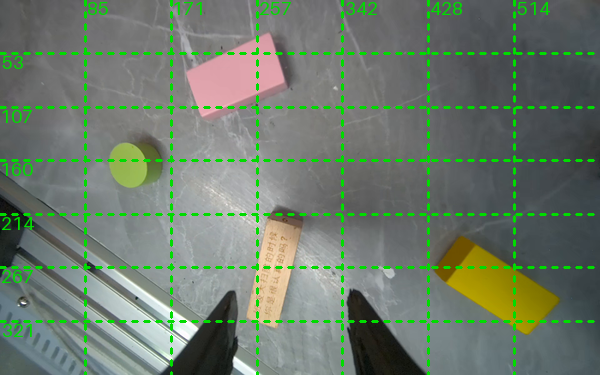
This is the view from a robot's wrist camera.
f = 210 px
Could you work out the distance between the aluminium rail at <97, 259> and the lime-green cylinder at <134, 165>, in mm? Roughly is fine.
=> 101
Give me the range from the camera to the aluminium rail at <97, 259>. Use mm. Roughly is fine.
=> 183
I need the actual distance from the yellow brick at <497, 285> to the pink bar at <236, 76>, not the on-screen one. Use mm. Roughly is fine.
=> 205
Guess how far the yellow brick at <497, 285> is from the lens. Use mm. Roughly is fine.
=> 132
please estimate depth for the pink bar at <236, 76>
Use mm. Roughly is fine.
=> 134
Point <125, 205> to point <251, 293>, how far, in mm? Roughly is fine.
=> 123
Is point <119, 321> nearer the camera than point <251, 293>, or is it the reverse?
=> point <251, 293>
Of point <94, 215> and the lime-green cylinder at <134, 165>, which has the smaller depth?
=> lime-green cylinder at <134, 165>
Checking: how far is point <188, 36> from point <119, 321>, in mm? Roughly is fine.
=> 236
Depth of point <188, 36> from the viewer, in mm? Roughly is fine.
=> 149
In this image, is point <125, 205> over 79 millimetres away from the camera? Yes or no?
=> Yes.
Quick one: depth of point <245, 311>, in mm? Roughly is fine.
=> 173
